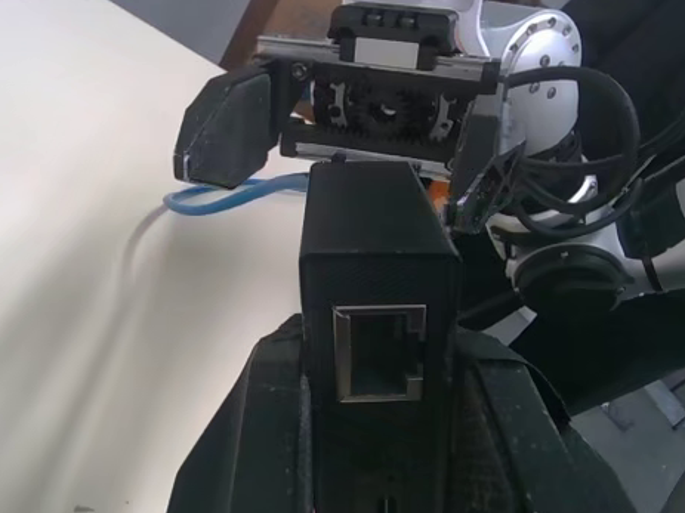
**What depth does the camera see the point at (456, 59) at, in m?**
0.182m.

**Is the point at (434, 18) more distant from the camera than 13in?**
No.

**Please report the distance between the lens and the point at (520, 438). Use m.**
0.064m.

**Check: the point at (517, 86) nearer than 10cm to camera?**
No.

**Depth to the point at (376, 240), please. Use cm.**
7.9cm.

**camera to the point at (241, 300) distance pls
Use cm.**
33.4cm.

